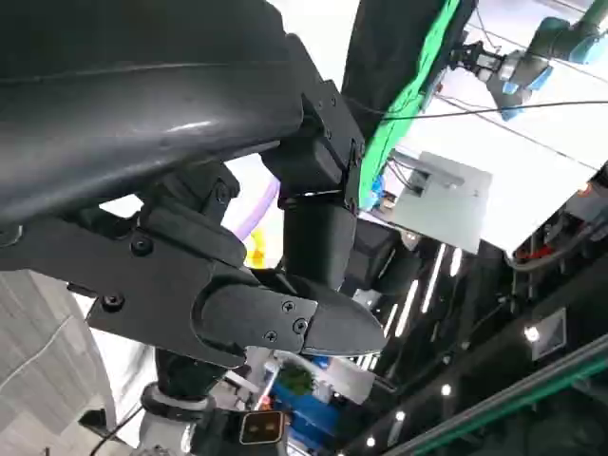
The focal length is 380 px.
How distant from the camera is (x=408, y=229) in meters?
1.424

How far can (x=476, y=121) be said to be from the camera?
6.741 feet

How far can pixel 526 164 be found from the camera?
2085 millimetres

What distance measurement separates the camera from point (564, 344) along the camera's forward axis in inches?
105.52

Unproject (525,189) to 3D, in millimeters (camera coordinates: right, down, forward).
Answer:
(1266, -235, 2171)

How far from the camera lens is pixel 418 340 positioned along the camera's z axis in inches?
199.87

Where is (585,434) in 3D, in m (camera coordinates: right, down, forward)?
(1.678, 1.251, 2.246)

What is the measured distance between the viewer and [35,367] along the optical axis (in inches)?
54.60

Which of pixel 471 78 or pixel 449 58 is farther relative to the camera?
pixel 471 78

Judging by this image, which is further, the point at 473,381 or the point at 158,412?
the point at 473,381

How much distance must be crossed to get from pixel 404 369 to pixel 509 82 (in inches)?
183.96

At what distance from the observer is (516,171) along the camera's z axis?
2.130 meters

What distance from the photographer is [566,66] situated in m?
1.729

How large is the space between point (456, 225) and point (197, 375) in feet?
4.207

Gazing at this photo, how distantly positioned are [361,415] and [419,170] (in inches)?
176.83

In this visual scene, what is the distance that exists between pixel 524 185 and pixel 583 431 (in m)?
1.557

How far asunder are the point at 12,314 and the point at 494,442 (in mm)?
3267

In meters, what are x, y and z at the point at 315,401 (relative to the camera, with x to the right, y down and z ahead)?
(0.093, 2.359, 5.095)

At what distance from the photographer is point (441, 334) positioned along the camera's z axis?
4568 millimetres

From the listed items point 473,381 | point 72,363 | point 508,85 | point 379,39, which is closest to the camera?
point 379,39

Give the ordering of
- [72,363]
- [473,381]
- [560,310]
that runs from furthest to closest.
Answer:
[473,381]
[560,310]
[72,363]

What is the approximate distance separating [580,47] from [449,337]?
13.181ft
